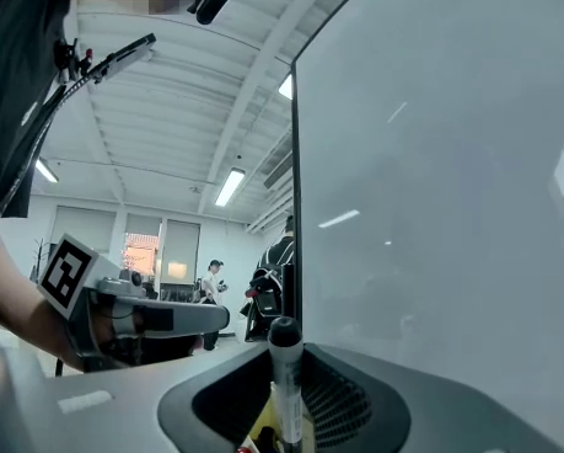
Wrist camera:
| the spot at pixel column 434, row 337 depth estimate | 11 cm |
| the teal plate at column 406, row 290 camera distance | not found |
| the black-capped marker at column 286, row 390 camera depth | 8 cm |
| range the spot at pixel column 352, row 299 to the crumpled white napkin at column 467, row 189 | crumpled white napkin not found |
